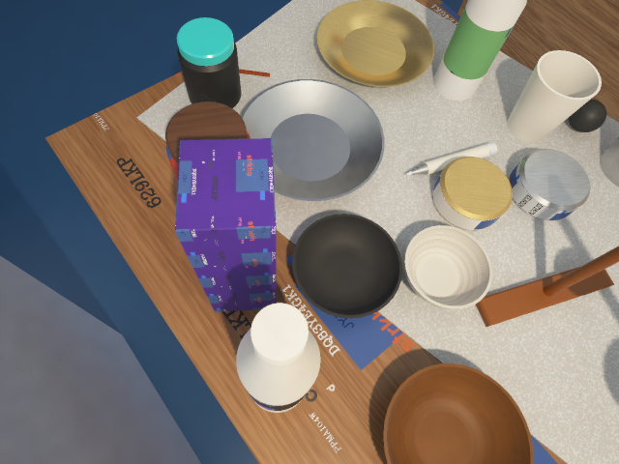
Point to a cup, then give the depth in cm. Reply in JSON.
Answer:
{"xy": [548, 103], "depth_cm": 51.2}

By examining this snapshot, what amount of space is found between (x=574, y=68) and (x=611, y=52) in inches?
14.31

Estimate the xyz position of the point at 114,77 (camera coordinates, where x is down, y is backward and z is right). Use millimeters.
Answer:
(-538, -1545, -680)

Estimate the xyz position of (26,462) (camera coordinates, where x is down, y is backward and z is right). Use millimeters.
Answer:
(197, -378, -241)

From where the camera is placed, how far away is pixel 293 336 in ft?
0.756

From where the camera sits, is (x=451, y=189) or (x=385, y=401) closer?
(x=385, y=401)

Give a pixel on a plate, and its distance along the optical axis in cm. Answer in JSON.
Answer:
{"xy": [375, 43], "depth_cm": 63.4}

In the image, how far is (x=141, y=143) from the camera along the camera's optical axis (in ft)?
1.787

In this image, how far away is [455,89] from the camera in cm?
58.8

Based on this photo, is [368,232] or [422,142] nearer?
[368,232]

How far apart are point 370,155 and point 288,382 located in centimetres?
32.8

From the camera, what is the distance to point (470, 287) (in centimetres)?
47.8

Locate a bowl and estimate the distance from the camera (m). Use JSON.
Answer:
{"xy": [347, 266], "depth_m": 0.489}

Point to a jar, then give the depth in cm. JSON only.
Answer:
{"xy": [209, 62], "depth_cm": 48.7}

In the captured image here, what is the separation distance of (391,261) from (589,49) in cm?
66.2

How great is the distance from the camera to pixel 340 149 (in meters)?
0.553

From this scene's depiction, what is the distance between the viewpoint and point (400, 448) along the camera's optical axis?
1.355 feet

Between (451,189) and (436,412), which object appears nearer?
(436,412)

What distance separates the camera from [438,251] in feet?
1.642

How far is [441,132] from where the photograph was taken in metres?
0.580

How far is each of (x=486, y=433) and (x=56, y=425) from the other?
444 millimetres
